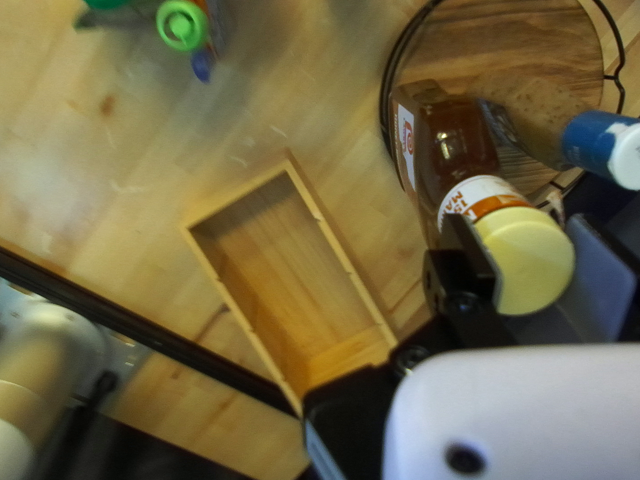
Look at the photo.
**What distance separates the brown sauce bottle at [445, 142] from the camera in meters? A rough figure will do.**
0.20

**How far away does point [534, 87] sit from the point where this was shot in meters? A rough figure will do.**
0.35

**For this image, determine the depth of point [67, 162]. Report lengths in meters. A rough figure will do.**
0.47

**Point [36, 214] — depth in meters? A rough figure will do.**
0.49

**Give the depth of point [490, 226] relative to the camera. Report lengths in meters. A rough figure will do.**
0.15

**Is point [276, 295] farther from the camera than point [125, 143], or is it the other way around?**
point [276, 295]

